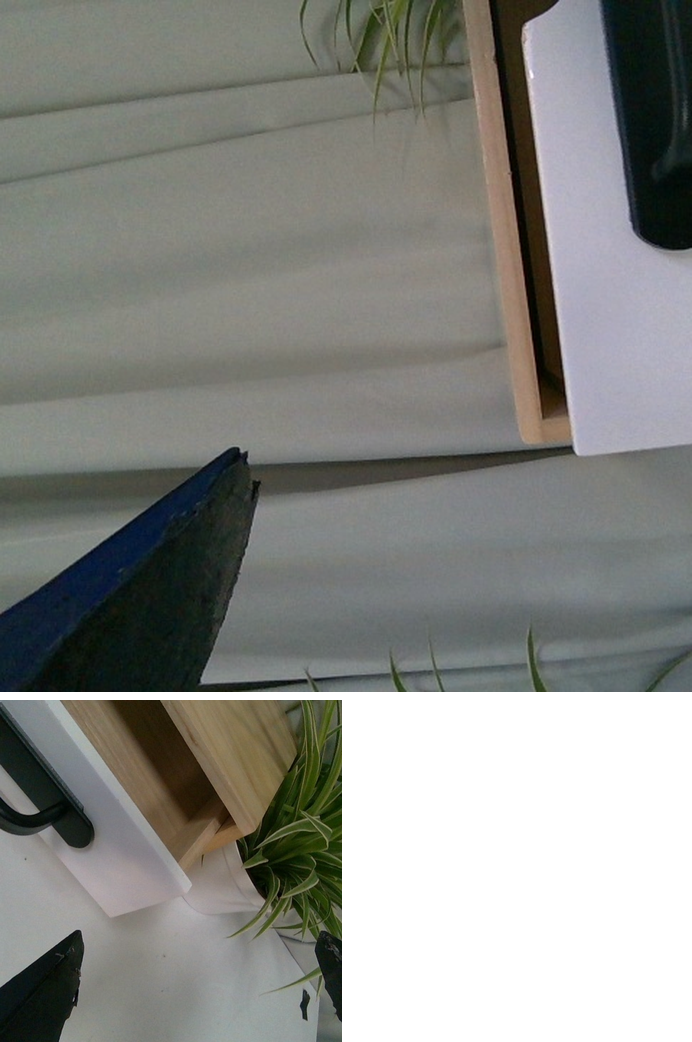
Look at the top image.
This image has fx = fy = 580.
How far ahead of the fingertips is the handle seen at column 671, row 117, measured along the gripper's pointing direction?
8.3cm
Seen from my wrist camera, is the handle seen at column 671, row 117 above or below my line, and how far?
4.6cm up
Where is the handle seen at column 671, row 117 left-right relative to the gripper fingers, and how far?
5.5cm to the right
